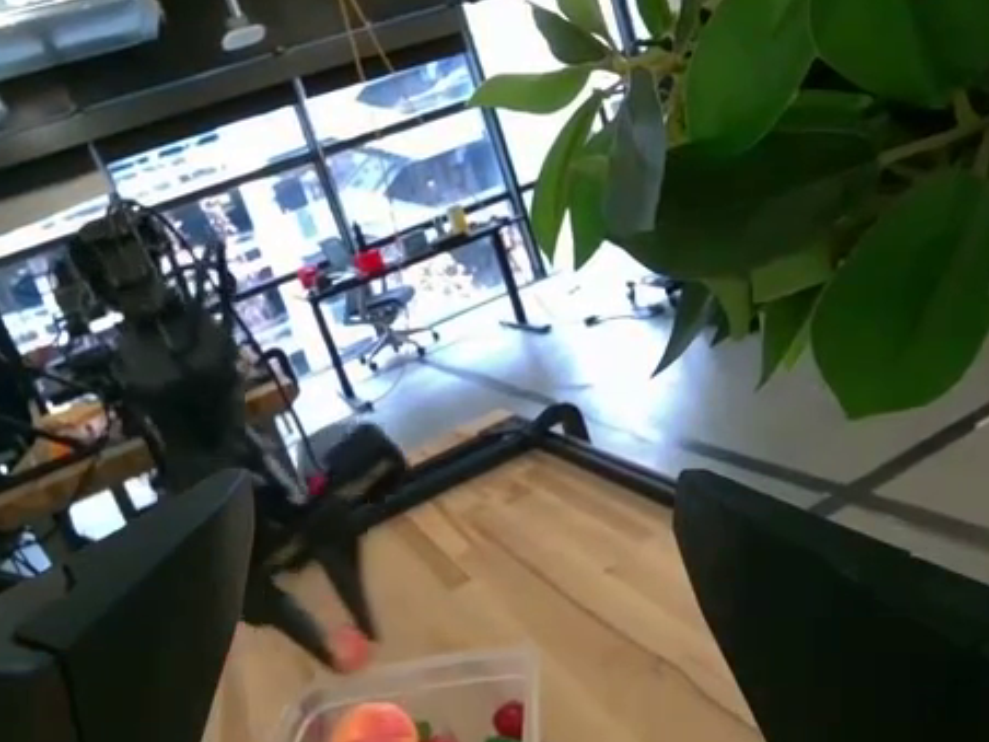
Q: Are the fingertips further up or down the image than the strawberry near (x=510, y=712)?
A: up
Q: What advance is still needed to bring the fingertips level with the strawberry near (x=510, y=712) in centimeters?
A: 24.8 centimeters
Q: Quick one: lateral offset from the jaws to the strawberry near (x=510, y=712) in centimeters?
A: right by 4.5 centimeters
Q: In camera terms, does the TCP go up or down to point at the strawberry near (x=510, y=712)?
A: down
